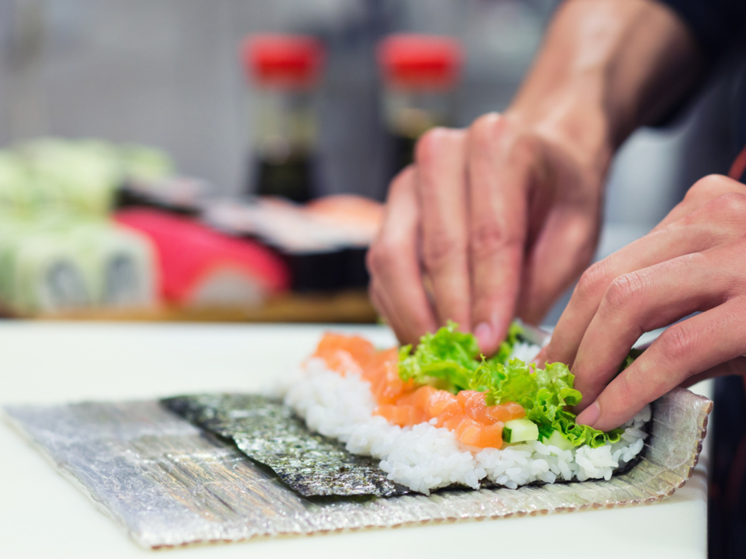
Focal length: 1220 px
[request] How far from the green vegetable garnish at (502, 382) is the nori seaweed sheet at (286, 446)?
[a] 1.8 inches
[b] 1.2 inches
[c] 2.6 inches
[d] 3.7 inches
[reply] d
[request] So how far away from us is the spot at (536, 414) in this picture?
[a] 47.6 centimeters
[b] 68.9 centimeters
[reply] a
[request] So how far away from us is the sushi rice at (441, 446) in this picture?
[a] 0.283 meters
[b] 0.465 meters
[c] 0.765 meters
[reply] b
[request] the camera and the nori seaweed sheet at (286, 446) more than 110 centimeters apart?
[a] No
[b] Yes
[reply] a
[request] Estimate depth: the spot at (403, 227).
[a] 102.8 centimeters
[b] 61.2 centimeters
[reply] b
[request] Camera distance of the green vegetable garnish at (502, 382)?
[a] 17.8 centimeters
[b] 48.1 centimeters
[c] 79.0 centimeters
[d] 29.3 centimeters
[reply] b
